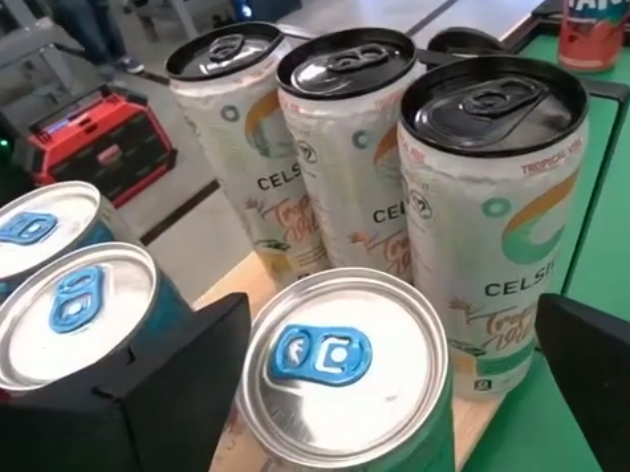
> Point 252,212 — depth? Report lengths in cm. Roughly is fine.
Roughly 22 centimeters.
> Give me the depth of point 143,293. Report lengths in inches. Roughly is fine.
The camera is 5 inches from point 143,293.
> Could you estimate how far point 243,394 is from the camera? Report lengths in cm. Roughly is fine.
About 10 centimeters.
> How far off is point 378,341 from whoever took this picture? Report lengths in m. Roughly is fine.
0.10 meters or so.
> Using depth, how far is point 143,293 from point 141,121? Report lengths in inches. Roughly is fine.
It comes to 75 inches.
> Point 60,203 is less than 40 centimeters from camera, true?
yes
